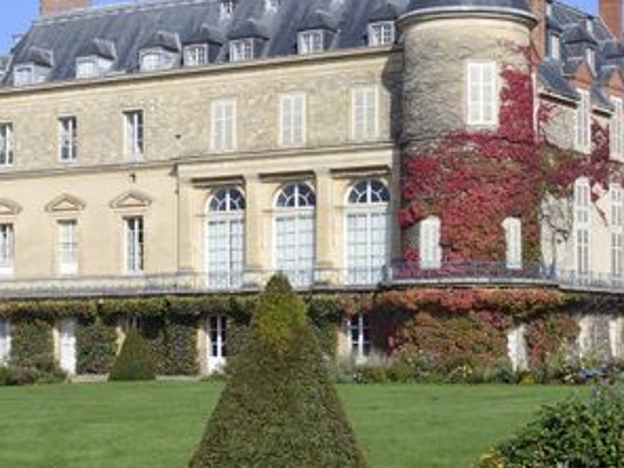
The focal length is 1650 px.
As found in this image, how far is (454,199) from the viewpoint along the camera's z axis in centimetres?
3951

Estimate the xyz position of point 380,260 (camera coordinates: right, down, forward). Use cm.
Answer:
(174, 67, 4210)

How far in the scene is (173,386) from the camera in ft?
114

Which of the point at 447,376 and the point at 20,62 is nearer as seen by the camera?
the point at 447,376

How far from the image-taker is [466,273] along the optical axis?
39057 millimetres

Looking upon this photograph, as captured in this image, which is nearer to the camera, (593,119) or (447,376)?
(447,376)

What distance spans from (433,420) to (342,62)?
67.8ft

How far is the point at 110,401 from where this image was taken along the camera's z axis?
28.5m

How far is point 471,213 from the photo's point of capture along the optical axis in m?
39.4

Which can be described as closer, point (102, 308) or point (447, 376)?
point (447, 376)

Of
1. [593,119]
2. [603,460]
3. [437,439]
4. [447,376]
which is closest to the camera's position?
[603,460]

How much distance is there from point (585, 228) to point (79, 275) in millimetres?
14353

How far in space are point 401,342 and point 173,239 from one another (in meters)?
8.76

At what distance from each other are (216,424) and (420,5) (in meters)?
30.6

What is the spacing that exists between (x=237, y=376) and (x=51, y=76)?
39.5 meters

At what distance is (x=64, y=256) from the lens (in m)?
47.6

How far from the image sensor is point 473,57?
39.3 metres

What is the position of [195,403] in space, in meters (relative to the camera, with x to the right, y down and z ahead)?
(-1.93, 2.80, 27.32)

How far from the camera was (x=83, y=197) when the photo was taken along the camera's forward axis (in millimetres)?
47181

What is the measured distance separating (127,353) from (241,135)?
23.3 feet

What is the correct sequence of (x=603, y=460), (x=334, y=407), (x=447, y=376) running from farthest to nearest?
(x=447, y=376)
(x=603, y=460)
(x=334, y=407)

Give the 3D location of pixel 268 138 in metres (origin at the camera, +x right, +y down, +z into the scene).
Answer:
(-1.15, -2.55, 43.95)

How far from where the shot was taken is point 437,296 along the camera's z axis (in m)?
38.8
